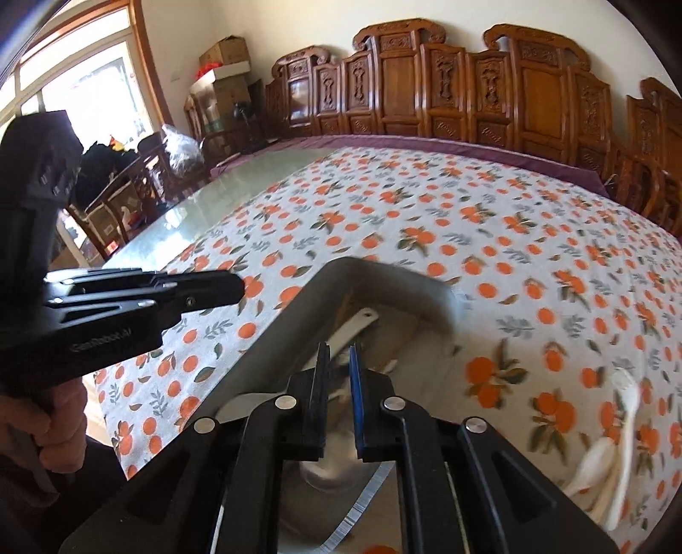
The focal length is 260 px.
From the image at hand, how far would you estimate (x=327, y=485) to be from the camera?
0.420ft

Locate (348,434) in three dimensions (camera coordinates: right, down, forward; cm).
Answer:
(0.6, 9.7, 15.4)

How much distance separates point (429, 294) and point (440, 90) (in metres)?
1.221

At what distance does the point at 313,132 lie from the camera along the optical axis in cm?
145.9

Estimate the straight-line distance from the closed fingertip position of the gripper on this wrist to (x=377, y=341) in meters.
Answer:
0.097

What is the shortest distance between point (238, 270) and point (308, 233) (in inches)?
4.44

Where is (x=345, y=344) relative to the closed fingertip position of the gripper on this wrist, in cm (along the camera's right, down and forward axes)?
(0.3, 0.7, 6.8)

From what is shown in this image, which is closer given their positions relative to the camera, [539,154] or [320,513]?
[320,513]

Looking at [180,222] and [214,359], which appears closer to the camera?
[214,359]

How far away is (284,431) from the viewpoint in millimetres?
68

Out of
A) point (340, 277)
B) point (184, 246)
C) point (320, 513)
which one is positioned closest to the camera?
point (320, 513)

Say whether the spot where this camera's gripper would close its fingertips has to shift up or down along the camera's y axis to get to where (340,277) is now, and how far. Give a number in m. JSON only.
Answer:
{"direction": "up", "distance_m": 0.046}

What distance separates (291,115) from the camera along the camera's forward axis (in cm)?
149.0

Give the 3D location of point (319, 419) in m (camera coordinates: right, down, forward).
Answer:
(-0.006, 0.041, 0.075)

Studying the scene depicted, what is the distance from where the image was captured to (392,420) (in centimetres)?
7.3

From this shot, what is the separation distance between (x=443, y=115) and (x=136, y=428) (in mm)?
1411

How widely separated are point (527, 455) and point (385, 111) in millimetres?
1439

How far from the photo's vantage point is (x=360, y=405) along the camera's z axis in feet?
0.263

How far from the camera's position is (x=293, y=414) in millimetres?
74

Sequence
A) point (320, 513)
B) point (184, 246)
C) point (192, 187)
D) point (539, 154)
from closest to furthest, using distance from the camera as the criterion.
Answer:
point (320, 513)
point (184, 246)
point (539, 154)
point (192, 187)

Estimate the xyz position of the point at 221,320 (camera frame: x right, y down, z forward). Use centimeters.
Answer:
(-13.5, 3.8, 27.9)

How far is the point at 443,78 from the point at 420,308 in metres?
1.241

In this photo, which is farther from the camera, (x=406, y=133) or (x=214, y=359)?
(x=406, y=133)

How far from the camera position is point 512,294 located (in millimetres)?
226

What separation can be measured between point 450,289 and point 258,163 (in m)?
0.806

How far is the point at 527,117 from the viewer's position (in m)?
0.717

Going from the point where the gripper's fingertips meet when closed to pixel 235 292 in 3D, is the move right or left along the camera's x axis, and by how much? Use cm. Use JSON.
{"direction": "left", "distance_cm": 6.3}
